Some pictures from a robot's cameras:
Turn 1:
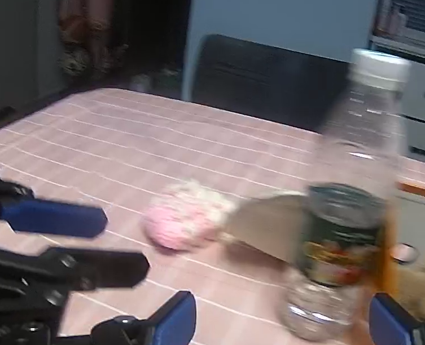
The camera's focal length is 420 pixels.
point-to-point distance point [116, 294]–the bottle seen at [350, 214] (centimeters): 21.4
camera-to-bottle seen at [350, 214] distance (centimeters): 26.9
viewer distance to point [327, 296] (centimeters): 30.3
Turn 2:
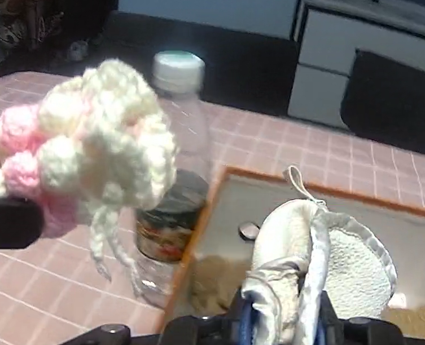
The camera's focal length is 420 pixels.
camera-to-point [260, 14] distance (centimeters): 195.5
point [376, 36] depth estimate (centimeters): 190.4
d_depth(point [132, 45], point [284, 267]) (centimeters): 71.3
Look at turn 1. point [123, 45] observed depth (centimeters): 312.1
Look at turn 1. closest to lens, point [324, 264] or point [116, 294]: point [324, 264]
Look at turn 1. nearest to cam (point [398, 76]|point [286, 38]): point [398, 76]
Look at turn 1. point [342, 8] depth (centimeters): 184.1
